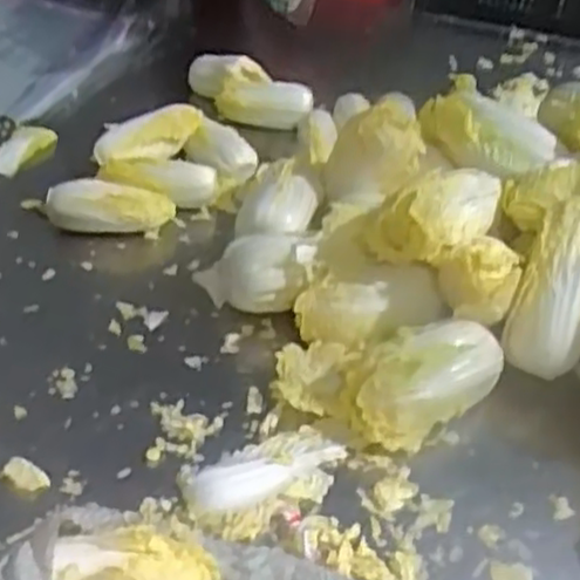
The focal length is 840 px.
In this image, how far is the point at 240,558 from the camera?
21.81 inches

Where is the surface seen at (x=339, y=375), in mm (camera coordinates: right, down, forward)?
(41, 73, 715)

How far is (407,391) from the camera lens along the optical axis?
0.646 meters

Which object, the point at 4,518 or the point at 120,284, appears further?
the point at 120,284

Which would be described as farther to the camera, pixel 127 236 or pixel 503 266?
pixel 127 236

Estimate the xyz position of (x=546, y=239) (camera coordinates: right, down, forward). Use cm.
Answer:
(21.2, -4.1, 72.4)

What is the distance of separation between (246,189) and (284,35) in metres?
0.600

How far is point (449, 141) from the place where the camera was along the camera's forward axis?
87.4 centimetres

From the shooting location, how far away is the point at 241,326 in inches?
30.28

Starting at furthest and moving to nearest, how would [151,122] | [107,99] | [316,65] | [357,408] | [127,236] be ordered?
[316,65] → [107,99] → [151,122] → [127,236] → [357,408]

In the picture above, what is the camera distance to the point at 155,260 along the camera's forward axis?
2.723ft

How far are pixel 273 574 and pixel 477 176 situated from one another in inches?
15.82

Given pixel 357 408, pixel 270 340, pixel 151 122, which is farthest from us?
pixel 151 122

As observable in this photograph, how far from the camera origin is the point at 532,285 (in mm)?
714

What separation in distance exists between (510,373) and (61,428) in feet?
1.308

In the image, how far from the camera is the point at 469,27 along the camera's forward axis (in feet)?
4.242

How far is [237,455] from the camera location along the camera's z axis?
650mm

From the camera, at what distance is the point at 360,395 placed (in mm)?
659

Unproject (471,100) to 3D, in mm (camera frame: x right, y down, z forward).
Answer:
(179, -188, 873)

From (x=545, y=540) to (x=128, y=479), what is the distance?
312mm

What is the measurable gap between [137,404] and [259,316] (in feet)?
0.487

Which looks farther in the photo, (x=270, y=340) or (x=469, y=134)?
(x=469, y=134)

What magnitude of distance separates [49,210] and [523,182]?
44.9 centimetres
